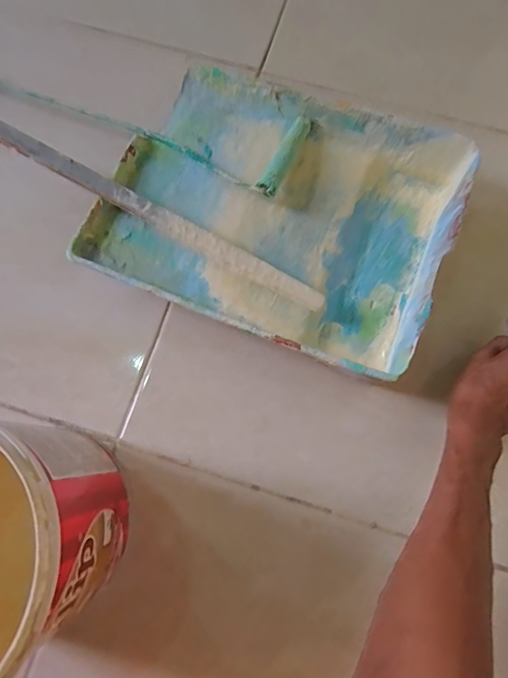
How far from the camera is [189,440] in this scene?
1.455 feet

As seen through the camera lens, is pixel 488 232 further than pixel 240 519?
Yes

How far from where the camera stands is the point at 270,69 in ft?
1.88

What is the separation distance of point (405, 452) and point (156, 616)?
0.29 m

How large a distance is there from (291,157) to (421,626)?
44.0 centimetres

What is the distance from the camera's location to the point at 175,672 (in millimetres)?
393

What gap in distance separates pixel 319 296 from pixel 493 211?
0.25 m

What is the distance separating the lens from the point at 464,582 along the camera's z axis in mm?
270

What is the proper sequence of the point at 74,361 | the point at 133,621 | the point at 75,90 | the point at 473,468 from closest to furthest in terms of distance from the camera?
the point at 473,468, the point at 133,621, the point at 74,361, the point at 75,90

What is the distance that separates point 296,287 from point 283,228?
80 mm

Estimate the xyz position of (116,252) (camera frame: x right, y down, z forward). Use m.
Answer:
(-0.148, -0.093, 0.457)

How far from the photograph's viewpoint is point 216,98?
0.51 m

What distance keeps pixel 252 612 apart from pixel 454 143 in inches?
20.28

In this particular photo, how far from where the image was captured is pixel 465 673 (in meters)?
0.23

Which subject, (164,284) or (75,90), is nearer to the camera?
(164,284)

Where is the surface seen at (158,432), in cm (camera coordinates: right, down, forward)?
(-10.0, 9.7, 44.4)

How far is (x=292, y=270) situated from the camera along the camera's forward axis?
18.48 inches

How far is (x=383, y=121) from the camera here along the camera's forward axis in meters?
0.47

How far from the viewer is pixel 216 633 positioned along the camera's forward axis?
1.317 ft

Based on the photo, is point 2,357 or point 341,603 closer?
point 341,603

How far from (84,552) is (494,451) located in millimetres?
340

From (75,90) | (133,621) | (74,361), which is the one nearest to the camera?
(133,621)

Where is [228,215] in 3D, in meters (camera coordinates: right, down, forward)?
(-0.029, -0.140, 0.483)
